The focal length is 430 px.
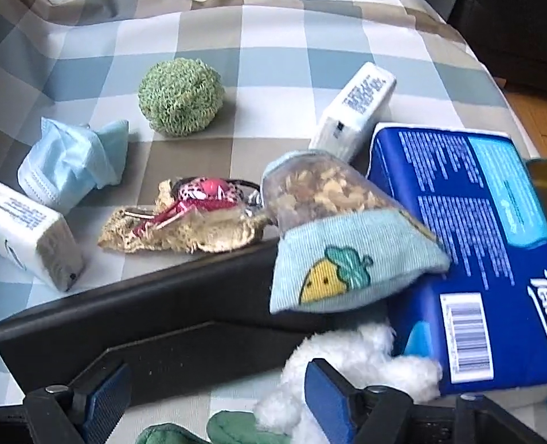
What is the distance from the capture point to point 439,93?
35.7cm

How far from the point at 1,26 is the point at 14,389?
33.8 cm

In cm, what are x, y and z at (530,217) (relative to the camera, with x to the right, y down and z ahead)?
(14.2, -0.6, 20.5)

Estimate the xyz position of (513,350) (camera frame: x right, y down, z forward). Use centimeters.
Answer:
(10.9, 5.3, 16.3)

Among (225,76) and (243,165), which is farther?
(225,76)

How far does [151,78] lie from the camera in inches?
11.49

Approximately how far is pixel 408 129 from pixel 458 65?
0.213 metres

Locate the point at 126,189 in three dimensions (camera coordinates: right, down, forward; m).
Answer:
(-0.103, -0.025, 0.290)

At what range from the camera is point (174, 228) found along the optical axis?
237 millimetres

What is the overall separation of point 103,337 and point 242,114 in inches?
8.32

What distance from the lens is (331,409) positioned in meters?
0.107

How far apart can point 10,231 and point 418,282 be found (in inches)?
8.57

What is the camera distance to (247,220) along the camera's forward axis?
0.222 m

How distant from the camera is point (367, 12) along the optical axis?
0.425 metres

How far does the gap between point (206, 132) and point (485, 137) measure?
19.9 cm

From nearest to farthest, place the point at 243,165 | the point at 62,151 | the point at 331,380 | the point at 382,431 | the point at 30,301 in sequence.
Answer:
1. the point at 382,431
2. the point at 331,380
3. the point at 30,301
4. the point at 62,151
5. the point at 243,165

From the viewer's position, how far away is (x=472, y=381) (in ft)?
0.514

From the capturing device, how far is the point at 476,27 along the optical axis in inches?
33.48

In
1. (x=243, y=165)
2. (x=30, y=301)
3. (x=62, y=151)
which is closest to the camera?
(x=30, y=301)

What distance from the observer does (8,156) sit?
297mm

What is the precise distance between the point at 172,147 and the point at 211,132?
32mm

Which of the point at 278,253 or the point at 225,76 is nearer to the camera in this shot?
the point at 278,253

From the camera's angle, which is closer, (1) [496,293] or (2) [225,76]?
(1) [496,293]
